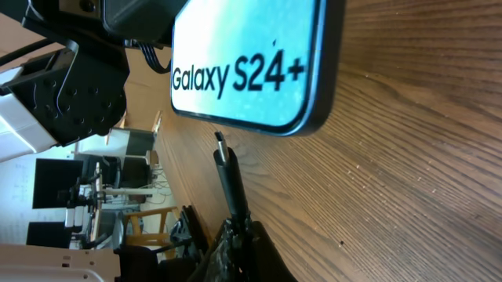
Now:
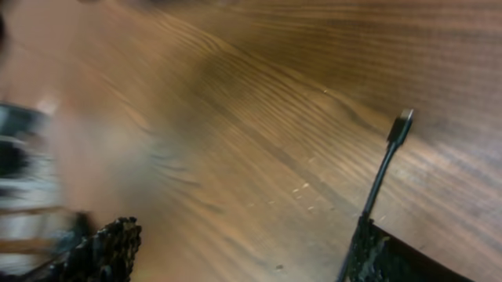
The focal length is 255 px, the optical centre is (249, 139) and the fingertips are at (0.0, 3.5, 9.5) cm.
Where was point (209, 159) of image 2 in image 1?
[275, 152]
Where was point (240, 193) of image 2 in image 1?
[303, 180]
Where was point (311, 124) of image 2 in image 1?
[358, 110]
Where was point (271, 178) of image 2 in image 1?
[327, 163]
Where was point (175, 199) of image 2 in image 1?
[253, 190]
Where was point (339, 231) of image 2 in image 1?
[391, 206]
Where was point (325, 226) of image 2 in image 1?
[378, 203]
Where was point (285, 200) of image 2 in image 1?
[341, 181]
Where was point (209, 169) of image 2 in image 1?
[276, 161]
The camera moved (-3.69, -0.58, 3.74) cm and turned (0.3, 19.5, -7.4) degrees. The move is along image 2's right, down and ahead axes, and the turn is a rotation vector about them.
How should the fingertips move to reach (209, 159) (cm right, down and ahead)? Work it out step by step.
Match in image 1: (275, 152)
Lens distortion: small
Corrected for the turn = (275, 152) rotated by (-0.3, -19.5, 7.4) degrees = (185, 151)
Disparity in x = 185 - 209 = -24 px
Pixels from centre = 185 - 249 = -64 px
Depth = (focal length · move right - pixels from centre · move ahead) / disparity = (255 · (-3.69) - (-64) · 3.74) / (-24) = (-940.95 - (-239.36)) / (-24) = -701.59 / (-24) = 29.2 cm
Right of the camera = (x - centre x) · depth / focal length = (209 - 249) · 29.2 / 255 = -4.6 cm
Down from the camera = (y - centre y) · depth / focal length = (159 - 139) · 29.2 / 255 = 2.3 cm
From the fingertips = (right, down, depth) - fingertips = (-4.6, 2.3, 29.2) - (0.0, 3.5, 9.5) = (-4.6, -1.2, 19.7) cm
Would the fingertips close on that exact spot? no
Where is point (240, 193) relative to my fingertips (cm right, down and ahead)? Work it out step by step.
Match in image 1: (303, 180)
Lens distortion: small
Corrected for the turn = (303, 180) rotated by (-0.3, -19.5, 7.4) degrees = (210, 182)
Disparity in x = 210 - 240 = -30 px
Pixels from centre = 210 - 249 = -39 px
Depth = (focal length · move right - pixels from centre · move ahead) / disparity = (255 · (-3.69) - (-39) · 3.74) / (-30) = (-940.95 - (-145.86)) / (-30) = -795.09 / (-30) = 26.5 cm
Right of the camera = (x - centre x) · depth / focal length = (240 - 249) · 26.5 / 255 = -0.9 cm
Down from the camera = (y - centre y) · depth / focal length = (193 - 139) · 26.5 / 255 = 5.6 cm
From the fingertips = (right, down, depth) - fingertips = (-0.9, 5.6, 26.5) - (0.0, 3.5, 9.5) = (-0.9, 2.1, 17.0) cm
Would the fingertips close on that exact spot? no
